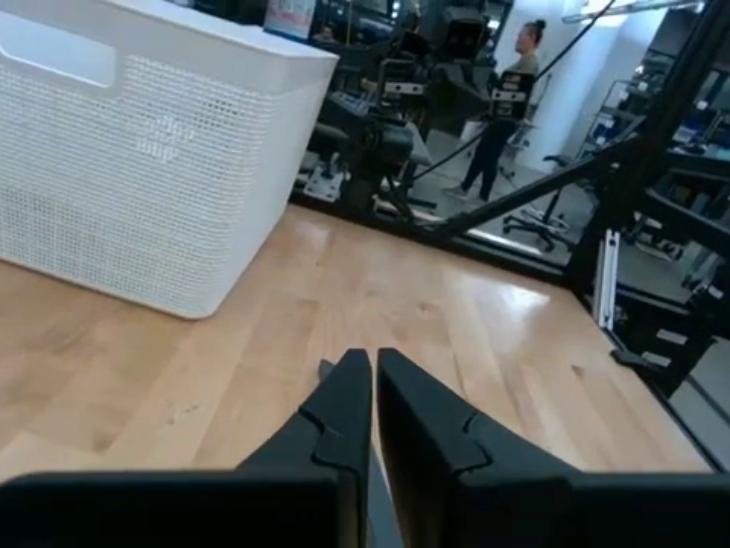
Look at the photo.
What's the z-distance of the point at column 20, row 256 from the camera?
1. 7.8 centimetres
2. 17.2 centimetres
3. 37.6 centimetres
3
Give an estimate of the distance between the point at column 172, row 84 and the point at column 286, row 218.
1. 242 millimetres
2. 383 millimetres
2
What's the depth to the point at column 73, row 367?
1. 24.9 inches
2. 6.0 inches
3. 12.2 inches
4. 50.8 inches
3
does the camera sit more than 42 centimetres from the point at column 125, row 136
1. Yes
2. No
2
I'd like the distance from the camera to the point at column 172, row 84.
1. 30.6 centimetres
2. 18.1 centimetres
1
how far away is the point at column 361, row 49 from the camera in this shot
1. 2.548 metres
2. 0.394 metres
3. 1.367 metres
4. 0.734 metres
4
